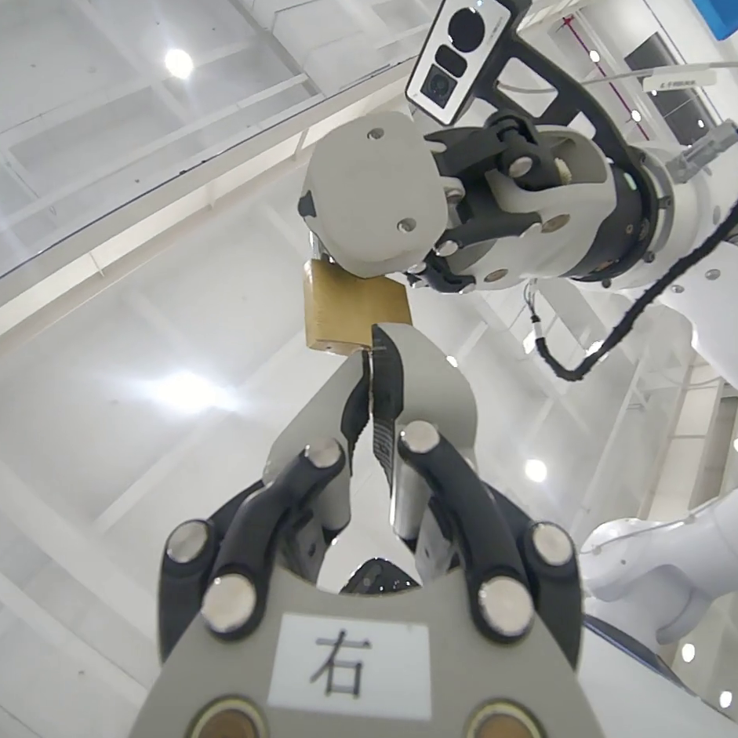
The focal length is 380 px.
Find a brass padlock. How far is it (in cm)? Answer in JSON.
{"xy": [344, 305], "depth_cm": 12.9}
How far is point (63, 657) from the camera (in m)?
2.153
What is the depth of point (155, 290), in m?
3.053
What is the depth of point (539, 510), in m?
3.774
